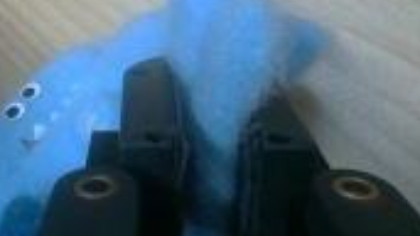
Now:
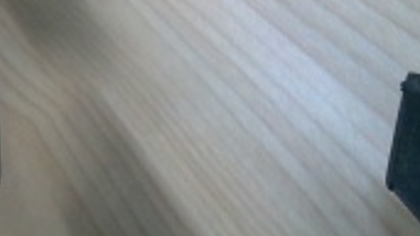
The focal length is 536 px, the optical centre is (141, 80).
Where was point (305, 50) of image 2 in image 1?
hidden
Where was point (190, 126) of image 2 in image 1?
hidden
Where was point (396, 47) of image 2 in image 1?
hidden
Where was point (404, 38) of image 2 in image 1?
hidden
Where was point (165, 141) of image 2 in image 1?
hidden
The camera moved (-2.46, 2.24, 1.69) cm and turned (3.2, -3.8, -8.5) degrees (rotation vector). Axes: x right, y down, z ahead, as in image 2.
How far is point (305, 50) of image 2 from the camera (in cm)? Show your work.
Match in image 1: hidden, so can't triangulate
Depth by eye ≈ 13.2 cm
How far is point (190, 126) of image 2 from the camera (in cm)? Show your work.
Match in image 1: hidden, so can't triangulate
Depth by eye ≈ 12.9 cm
